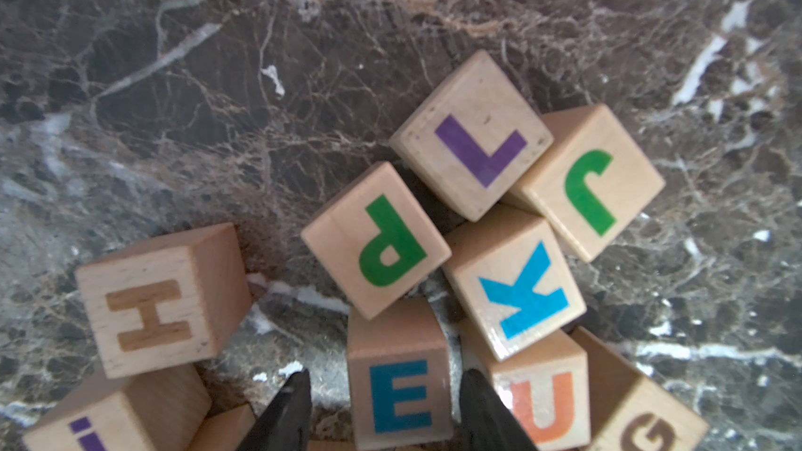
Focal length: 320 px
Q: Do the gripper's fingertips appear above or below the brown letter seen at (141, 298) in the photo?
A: below
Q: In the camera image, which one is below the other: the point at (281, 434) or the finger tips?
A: the point at (281, 434)
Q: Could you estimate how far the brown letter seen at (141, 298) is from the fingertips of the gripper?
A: 0.069 m
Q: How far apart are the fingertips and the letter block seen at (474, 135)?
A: 0.072 m
